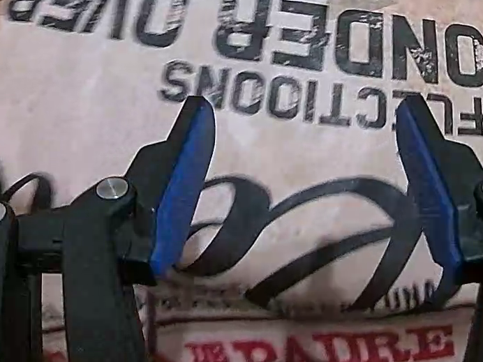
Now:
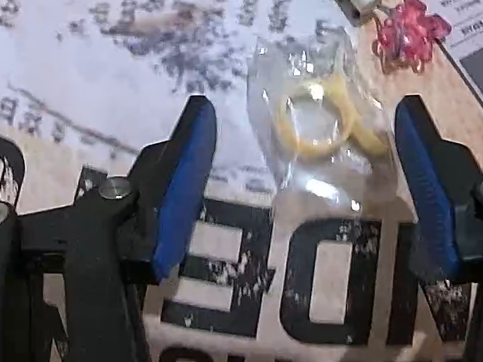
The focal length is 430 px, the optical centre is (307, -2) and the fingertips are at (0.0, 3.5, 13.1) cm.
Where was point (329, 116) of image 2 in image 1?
out of view
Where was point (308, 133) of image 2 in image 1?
out of view
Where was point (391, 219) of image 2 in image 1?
[388, 12]
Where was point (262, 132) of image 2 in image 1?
out of view
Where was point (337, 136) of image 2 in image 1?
out of view
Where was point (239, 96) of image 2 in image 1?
out of view
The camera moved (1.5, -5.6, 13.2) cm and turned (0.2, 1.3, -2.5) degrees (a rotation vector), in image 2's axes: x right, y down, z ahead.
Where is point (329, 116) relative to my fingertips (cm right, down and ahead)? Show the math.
Match in image 1: out of view, so can't triangulate
Depth by eye: about 13.3 cm
Right of the camera = (x - centre x) * depth / focal length = (329 - 307) * 13.3 / 430 = 0.7 cm
Down from the camera = (y - centre y) * depth / focal length = (116 - (-2)) * 13.3 / 430 = 3.6 cm
Offset = (right, down, depth) - fingertips = (0.7, 3.6, 13.3) - (0.0, 3.5, 13.1) = (0.7, 0.1, 0.2) cm
Would the fingertips close on that exact spot? yes
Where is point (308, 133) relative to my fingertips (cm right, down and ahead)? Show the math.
Match in image 1: out of view, so can't triangulate
Depth by eye: about 12.9 cm
Right of the camera: about 0.0 cm
Down from the camera: about 4.2 cm
Offset = (right, down, depth) - fingertips = (0.0, 4.2, 12.9) - (0.0, 3.5, 13.1) = (0.0, 0.7, -0.2) cm
Would the fingertips close on that exact spot? yes
